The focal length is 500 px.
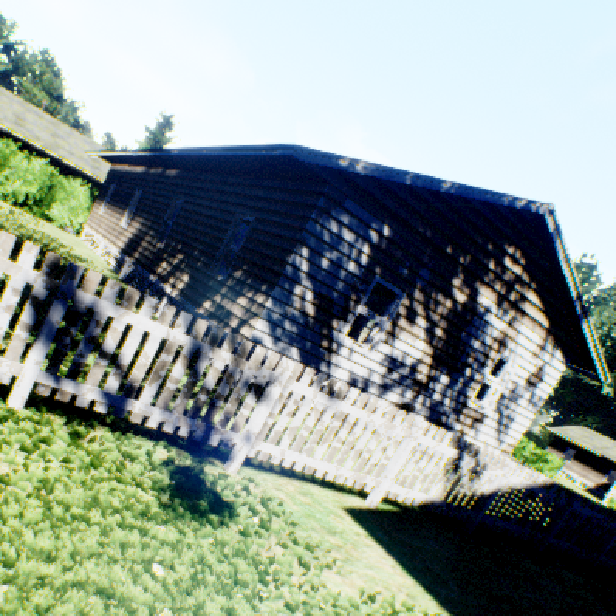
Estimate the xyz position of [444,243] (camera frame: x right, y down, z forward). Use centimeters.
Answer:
(292, -132, 1181)

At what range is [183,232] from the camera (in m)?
14.5

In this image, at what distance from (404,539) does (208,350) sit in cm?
364

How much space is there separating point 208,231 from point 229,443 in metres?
8.75

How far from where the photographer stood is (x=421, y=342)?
485 inches

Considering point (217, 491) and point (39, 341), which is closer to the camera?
point (39, 341)

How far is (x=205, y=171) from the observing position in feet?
48.2

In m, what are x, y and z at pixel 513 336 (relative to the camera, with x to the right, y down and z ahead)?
(5.30, 0.86, 14.07)

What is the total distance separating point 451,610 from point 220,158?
32.1 feet

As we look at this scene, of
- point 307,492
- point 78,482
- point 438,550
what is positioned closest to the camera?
point 78,482

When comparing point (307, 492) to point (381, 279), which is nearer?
point (307, 492)

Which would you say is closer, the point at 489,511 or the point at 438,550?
the point at 438,550

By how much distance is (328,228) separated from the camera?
10.1 meters

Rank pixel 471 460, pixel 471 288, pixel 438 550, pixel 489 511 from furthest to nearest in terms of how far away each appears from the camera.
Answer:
pixel 471 288 > pixel 489 511 > pixel 471 460 > pixel 438 550

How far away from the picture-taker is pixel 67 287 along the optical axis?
13.1 ft

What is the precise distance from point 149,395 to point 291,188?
274 inches

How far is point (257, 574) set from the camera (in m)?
3.49

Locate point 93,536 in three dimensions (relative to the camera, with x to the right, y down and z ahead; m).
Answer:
(-1.37, 1.46, 2.85)

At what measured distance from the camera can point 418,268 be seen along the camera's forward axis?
11603mm

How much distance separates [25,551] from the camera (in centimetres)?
239

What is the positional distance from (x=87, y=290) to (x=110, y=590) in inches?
102

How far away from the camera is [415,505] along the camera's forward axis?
7474 mm

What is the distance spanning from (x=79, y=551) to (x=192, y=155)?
1138cm
